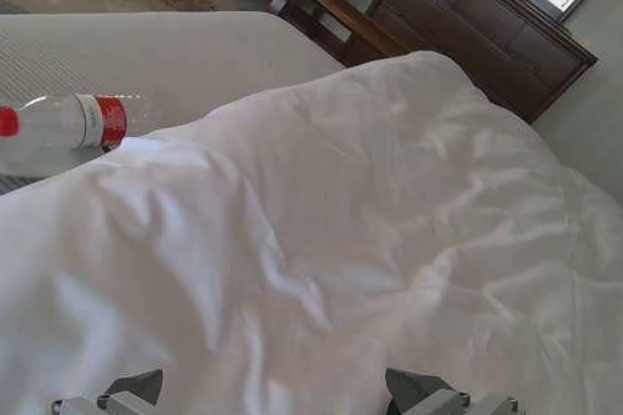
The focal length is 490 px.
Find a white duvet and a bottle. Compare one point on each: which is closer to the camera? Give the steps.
White duvet: at (359, 222), depth ≈ 49.9 cm
Bottle: at (74, 120), depth ≈ 57.6 cm
Comparison: 49.9 < 57.6
Answer: white duvet
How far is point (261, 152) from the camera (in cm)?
40.6
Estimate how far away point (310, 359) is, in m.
0.347
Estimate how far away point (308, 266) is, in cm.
40.5
